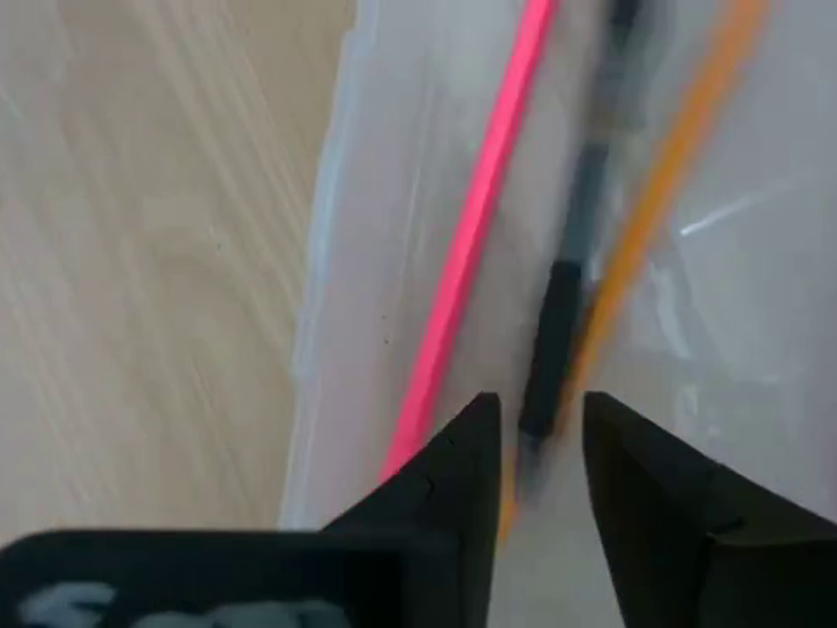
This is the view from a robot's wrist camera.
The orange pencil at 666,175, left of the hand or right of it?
Right.
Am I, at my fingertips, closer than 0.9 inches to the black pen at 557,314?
no
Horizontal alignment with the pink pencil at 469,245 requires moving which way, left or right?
The pink pencil at 469,245? left.
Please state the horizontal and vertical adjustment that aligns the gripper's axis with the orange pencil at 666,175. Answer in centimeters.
It's 3.6 centimeters right and 3.9 centimeters up in the gripper's frame.
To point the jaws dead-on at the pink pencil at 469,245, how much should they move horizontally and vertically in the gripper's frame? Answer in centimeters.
To center the pink pencil at 469,245 on the tool axis, the gripper moves 1.5 centimeters left and 2.2 centimeters up.
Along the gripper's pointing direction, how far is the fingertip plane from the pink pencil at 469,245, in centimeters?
About 4.7 centimeters.
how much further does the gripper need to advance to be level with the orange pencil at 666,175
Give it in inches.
2.0 inches or so.
